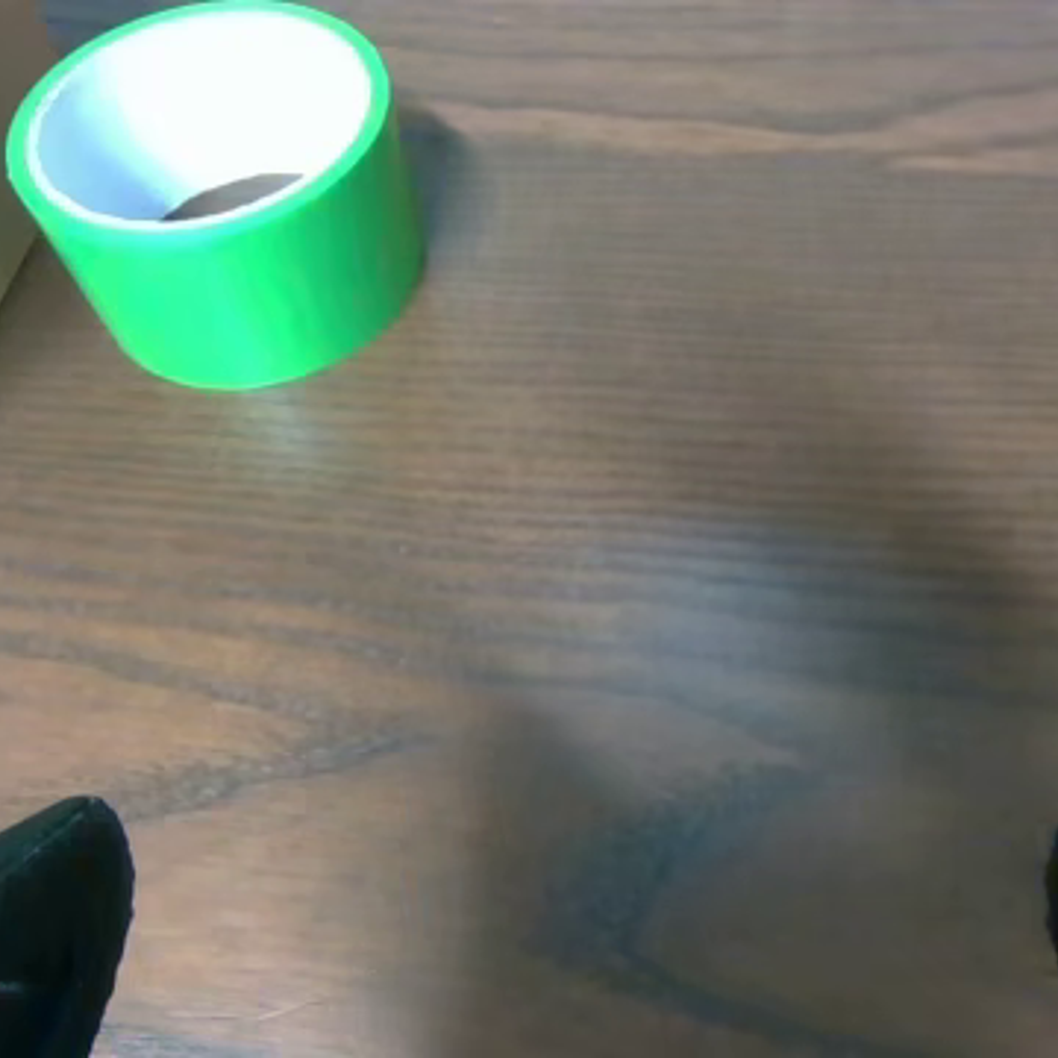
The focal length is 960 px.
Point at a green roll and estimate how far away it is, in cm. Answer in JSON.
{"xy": [224, 92], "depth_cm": 25.7}
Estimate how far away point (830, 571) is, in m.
0.211
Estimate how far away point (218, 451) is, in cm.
23.2
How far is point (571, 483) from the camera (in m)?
0.225
